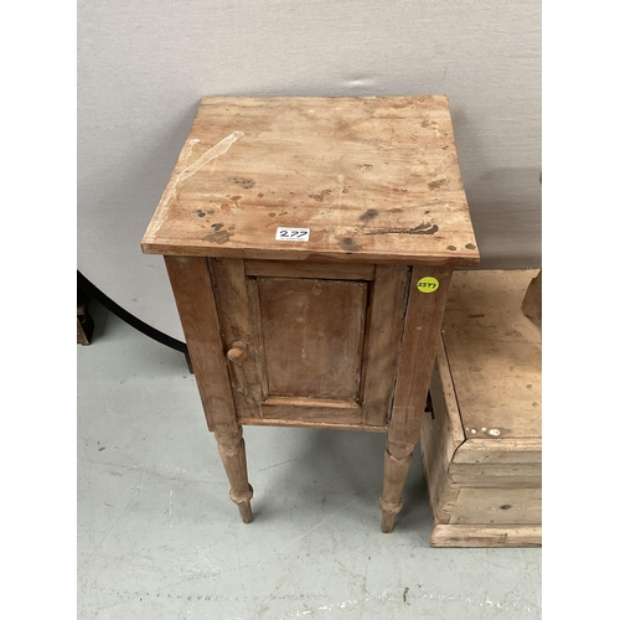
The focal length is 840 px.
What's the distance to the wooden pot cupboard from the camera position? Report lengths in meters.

About 1.20 m

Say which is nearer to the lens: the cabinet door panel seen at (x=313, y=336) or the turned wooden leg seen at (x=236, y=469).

The cabinet door panel

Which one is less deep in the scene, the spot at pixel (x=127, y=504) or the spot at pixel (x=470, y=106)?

The spot at pixel (x=470, y=106)

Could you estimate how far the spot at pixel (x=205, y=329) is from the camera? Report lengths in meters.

About 1.28 m

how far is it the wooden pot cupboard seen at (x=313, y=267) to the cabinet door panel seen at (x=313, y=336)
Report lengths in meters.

About 0.14 m

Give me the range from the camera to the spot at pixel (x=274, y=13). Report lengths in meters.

About 1.40 m

